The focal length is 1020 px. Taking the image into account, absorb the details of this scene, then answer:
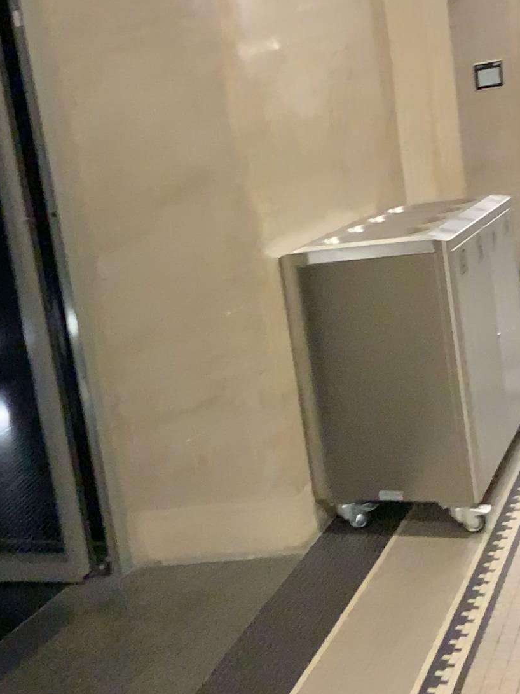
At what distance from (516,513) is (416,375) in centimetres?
64

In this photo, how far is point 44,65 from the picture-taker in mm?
3221

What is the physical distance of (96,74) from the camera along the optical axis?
10.5 feet

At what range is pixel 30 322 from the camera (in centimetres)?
334

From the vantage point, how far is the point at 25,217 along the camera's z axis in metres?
3.28

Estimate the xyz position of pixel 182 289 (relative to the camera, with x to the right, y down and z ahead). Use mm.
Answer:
(-255, -190, 3341)

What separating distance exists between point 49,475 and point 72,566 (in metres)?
0.33

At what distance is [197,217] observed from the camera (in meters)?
3.28

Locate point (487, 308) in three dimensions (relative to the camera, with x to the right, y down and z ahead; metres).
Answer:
(0.89, -0.15, 4.03)

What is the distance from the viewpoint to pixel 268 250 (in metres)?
3.49

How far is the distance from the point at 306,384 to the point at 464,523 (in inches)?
28.1

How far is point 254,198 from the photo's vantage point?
11.2 ft

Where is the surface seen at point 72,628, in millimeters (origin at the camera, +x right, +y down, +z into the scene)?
(-582, 873, 3179)

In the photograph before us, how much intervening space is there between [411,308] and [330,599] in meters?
0.95

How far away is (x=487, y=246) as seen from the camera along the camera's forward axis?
4005 mm

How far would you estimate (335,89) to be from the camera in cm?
414

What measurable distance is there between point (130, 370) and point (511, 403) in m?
1.78
